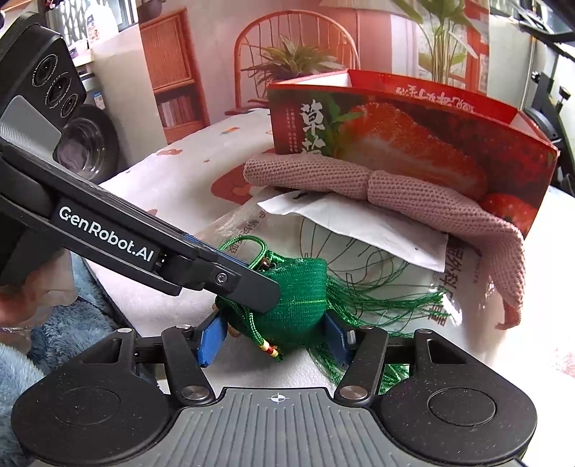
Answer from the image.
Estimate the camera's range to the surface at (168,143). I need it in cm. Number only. 98.1
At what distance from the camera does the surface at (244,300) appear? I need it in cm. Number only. 13.5
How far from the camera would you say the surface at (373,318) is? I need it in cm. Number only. 17.2
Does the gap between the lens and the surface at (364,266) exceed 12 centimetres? Yes.
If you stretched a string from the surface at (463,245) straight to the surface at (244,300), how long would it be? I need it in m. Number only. 0.194
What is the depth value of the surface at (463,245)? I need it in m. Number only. 0.195
